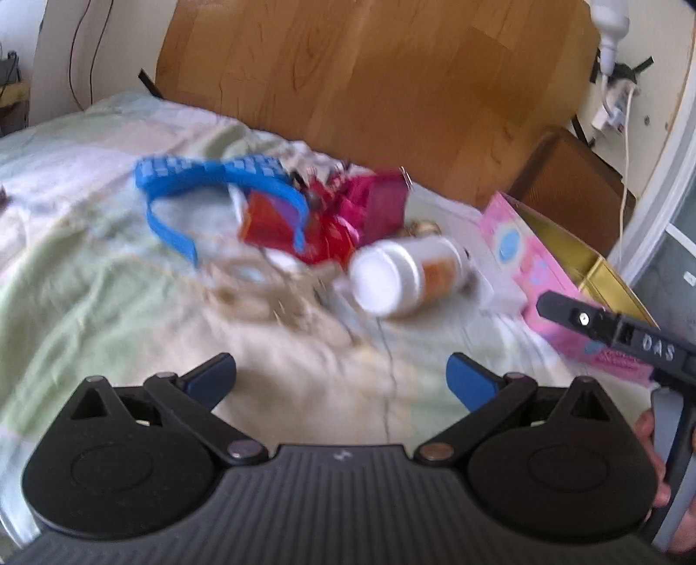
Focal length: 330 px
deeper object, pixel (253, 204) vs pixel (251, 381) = Pixel (253, 204)
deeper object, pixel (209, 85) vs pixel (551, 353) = Pixel (209, 85)
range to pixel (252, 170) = 28.0 cm
